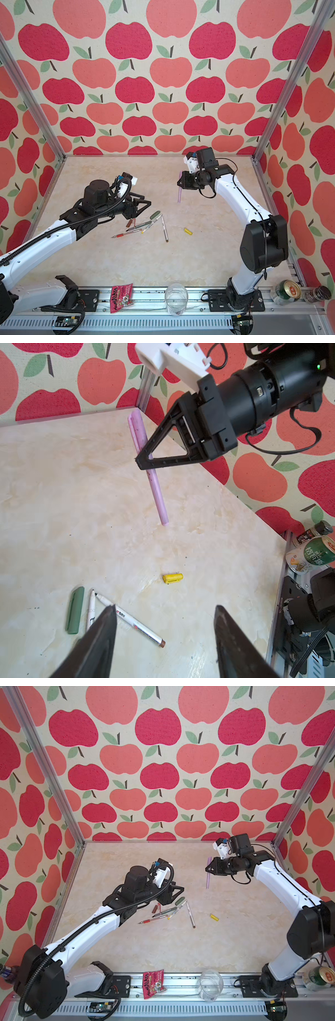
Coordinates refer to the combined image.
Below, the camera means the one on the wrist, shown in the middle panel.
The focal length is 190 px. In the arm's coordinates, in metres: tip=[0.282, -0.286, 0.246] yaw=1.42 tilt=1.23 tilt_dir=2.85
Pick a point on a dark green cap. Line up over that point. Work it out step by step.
Dark green cap: at (74, 610)
Spot straight below the gripper: (100, 662)
Gap right in the picture: about -0.050 m
Gap up in the picture: about 0.055 m
Picture right, in the arm's axes = (cos(yaw), sin(yaw)) = (cos(1.42), sin(1.42)) = (0.150, 0.989)
Picture up, in the arm's axes = (-sin(yaw), cos(yaw)) = (-0.989, 0.150)
Move = gap right * picture right + gap up * picture up = -0.050 * (0.150, 0.989) + 0.055 * (-0.989, 0.150) = (-0.062, -0.041) m
New position = tip + move = (0.282, -0.286) + (-0.062, -0.041) = (0.220, -0.327) m
Distance to move = sqrt((-0.062)^2 + (-0.041)^2) = 0.074 m
Lined up before the move (within 0.02 m)? 0.074 >= 0.02, so no
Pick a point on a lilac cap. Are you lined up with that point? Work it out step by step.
Lilac cap: at (138, 429)
Spot straight below the gripper: (100, 662)
Gap right in the picture: about -0.024 m, ignoring height (the point only appears right of the landing spot because of the viewpoint)
Gap up in the picture: about 0.187 m
Picture right, in the arm's axes = (cos(yaw), sin(yaw)) = (cos(1.42), sin(1.42)) = (0.150, 0.989)
Picture up, in the arm's axes = (-sin(yaw), cos(yaw)) = (-0.989, 0.150)
Move = gap right * picture right + gap up * picture up = -0.024 * (0.150, 0.989) + 0.187 * (-0.989, 0.150) = (-0.189, 0.004) m
New position = tip + move = (0.282, -0.286) + (-0.189, 0.004) = (0.093, -0.282) m
Distance to move = sqrt((-0.189)^2 + 0.004^2) = 0.189 m
Lined up (within 0.02 m)? 0.189 >= 0.02, so no
